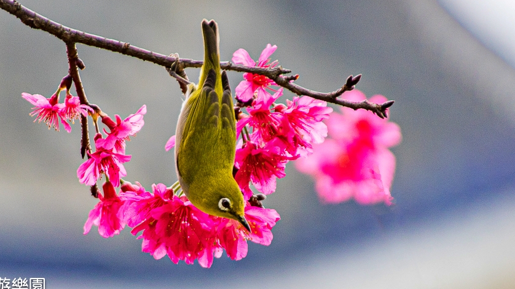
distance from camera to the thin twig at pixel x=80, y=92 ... 22.6 centimetres
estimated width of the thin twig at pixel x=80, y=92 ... 0.4 centimetres
